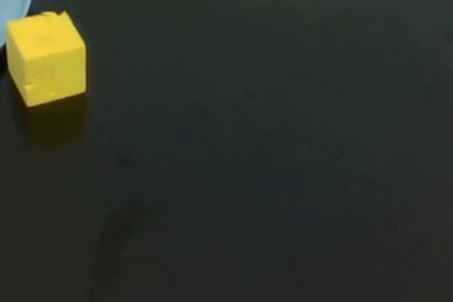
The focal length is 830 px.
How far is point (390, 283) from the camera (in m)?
0.296
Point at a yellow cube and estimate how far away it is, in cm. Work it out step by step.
Location: (45, 45)
Edge pixels: (36, 16), (57, 98)
Apparent span = sqrt((57 - 36)^2 + (98 - 16)^2) = 85 px
True span ≈ 3.6 cm
Distance = focal length * true span / apparent span = 830 * 3.6 / 85 = 35.2 cm
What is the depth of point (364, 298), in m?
0.290
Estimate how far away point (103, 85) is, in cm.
35.8
